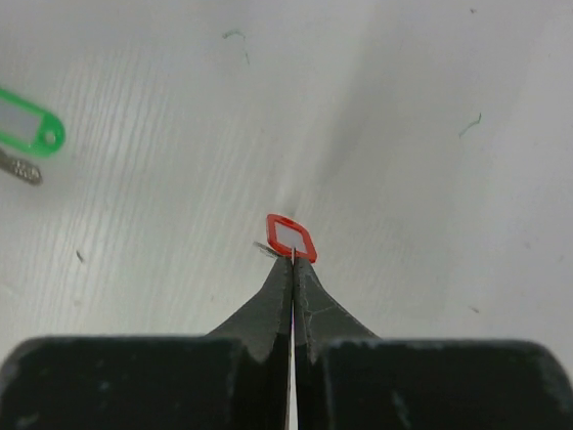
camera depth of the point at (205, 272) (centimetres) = 21.7
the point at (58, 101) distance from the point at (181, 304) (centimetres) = 11.8
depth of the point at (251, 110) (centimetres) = 20.3
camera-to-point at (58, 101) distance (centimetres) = 19.2
